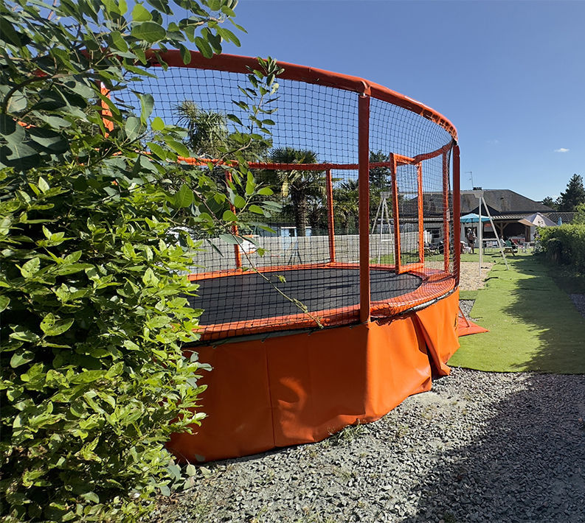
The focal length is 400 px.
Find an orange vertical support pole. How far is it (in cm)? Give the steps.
Pixel: (364, 202)
Opposite edges: (364, 94), (364, 322)
Size in the image = 322 - 94 = 228 px
Physical size ≈ 163.4 cm
Depth = focal length · physical size / size in the image = 400 · 163.4 / 228 = 286.7 cm
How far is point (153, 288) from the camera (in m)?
1.68
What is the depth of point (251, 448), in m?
2.70
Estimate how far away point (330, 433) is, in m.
2.80
